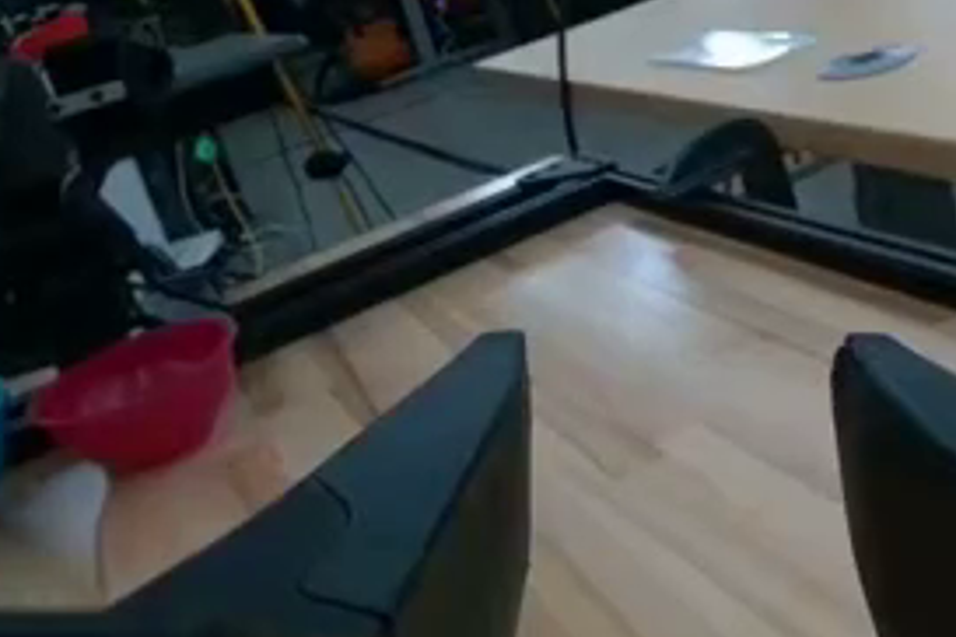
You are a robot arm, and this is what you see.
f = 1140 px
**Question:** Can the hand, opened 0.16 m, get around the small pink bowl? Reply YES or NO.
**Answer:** YES

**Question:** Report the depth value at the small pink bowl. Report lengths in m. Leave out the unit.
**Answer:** 0.655

